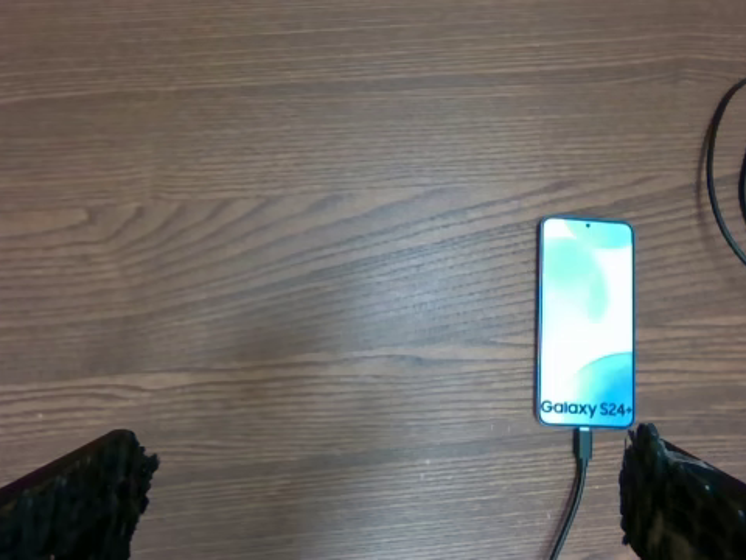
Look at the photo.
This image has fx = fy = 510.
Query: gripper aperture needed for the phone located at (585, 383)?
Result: Roughly 75 millimetres
